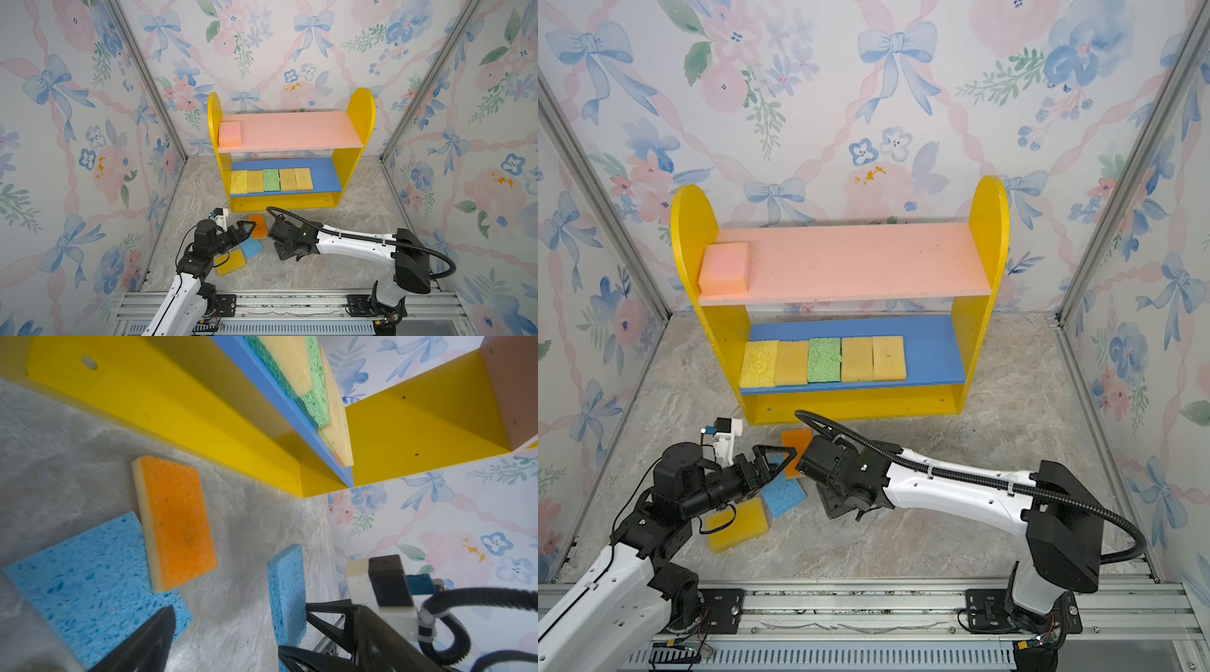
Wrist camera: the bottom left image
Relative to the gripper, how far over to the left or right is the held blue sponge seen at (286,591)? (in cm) right 2.6
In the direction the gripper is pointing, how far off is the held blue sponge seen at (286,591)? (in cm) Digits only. 8.5
